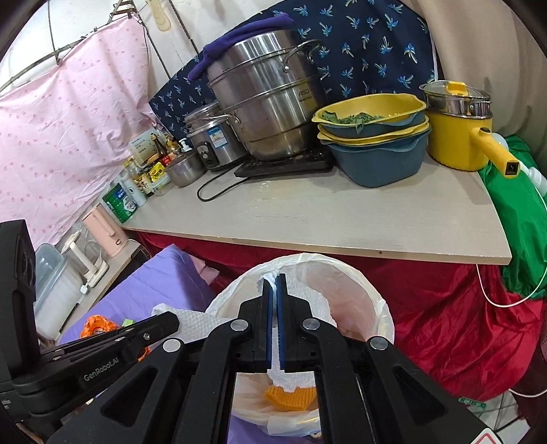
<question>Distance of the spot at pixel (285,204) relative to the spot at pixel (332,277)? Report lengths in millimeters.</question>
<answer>Roughly 192 millimeters</answer>
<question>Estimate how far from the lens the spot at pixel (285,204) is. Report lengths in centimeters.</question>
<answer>Roughly 45.1 centimeters</answer>
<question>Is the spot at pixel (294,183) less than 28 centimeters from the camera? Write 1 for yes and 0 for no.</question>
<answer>0</answer>
